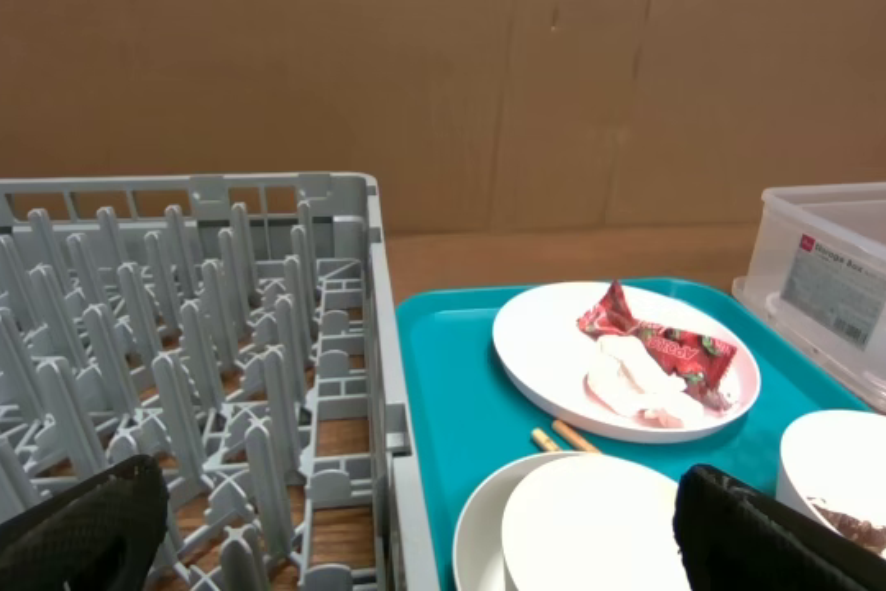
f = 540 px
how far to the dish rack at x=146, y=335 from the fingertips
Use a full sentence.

The gap between the jaw tips and the dish rack at x=146, y=335 is about 32.7cm.

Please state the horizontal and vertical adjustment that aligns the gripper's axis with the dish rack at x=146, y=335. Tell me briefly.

Shift 18.9cm left and 11.1cm down.

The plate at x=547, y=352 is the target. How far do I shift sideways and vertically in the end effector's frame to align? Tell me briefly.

Move the gripper 9.1cm right and 13.7cm down.

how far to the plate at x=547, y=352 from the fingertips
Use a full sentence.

The gap between the jaw tips and the plate at x=547, y=352 is about 31.2cm.

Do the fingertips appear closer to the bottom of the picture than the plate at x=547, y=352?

Yes.

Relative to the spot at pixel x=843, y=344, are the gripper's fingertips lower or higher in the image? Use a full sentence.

The gripper's fingertips are lower in the image.

